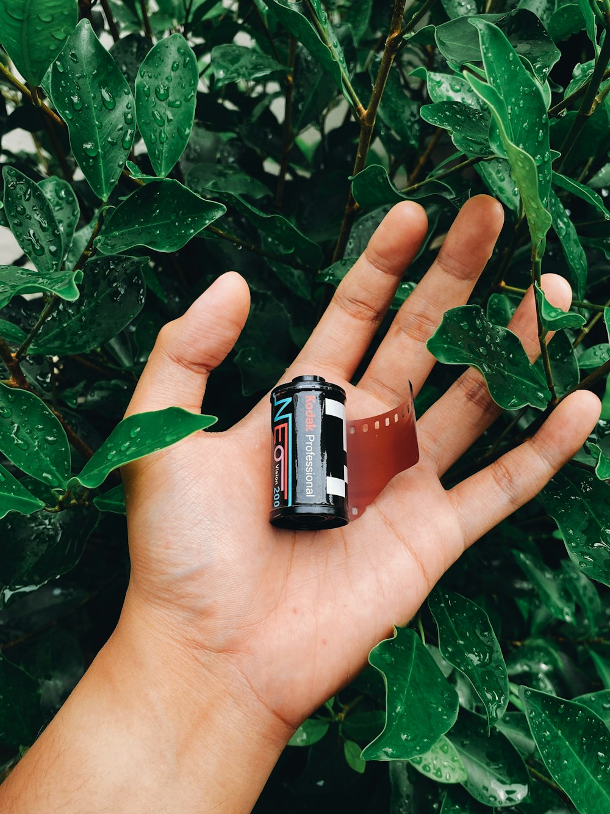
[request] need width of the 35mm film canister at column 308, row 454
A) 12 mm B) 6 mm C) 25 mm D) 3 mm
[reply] C
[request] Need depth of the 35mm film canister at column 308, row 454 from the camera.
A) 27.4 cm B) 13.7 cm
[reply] A
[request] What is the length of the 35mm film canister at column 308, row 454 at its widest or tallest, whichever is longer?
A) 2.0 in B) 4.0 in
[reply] A
